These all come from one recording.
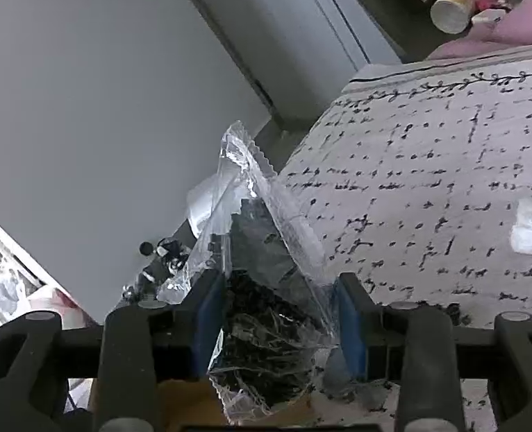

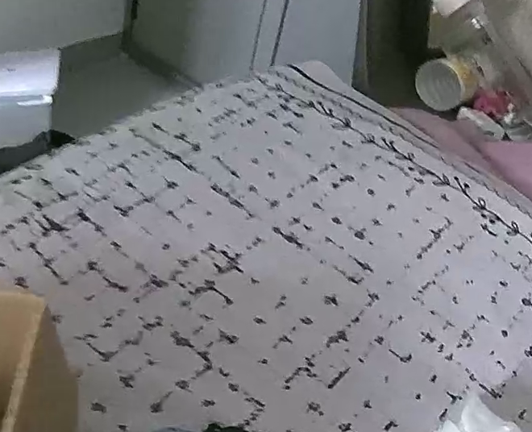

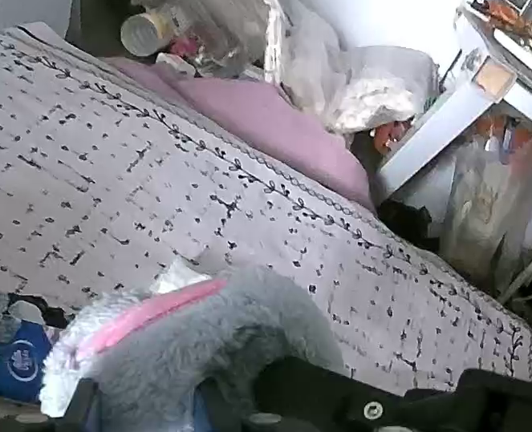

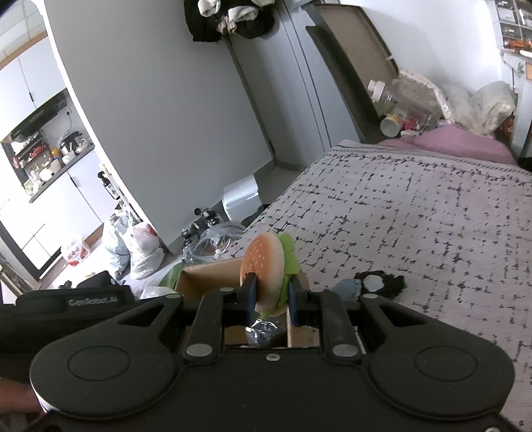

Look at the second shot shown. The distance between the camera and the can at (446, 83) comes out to 68.3 cm.
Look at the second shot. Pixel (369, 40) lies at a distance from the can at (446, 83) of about 10.9 cm.
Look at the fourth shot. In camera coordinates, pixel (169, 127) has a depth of 115.5 cm.
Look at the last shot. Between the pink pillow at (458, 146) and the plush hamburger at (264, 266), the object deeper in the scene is the pink pillow.
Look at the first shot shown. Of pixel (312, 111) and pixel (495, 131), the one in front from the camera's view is pixel (495, 131).
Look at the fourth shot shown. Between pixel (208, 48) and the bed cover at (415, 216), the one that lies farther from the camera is pixel (208, 48).
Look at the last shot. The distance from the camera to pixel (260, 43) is 110.2 cm.
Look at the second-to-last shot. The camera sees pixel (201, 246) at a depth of 51.6 cm.
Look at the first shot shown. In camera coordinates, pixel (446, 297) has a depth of 38.5 cm.
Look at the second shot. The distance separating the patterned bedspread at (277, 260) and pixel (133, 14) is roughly 135.1 cm.
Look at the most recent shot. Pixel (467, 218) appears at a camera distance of 30.7 cm.
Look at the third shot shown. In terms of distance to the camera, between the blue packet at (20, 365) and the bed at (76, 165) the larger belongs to the bed.
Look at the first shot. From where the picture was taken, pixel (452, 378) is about 7.1 cm away.
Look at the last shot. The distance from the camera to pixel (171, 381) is 4.3 cm.
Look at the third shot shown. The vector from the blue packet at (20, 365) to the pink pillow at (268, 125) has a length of 47.3 cm.
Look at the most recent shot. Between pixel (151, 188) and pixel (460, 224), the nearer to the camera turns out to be pixel (460, 224).
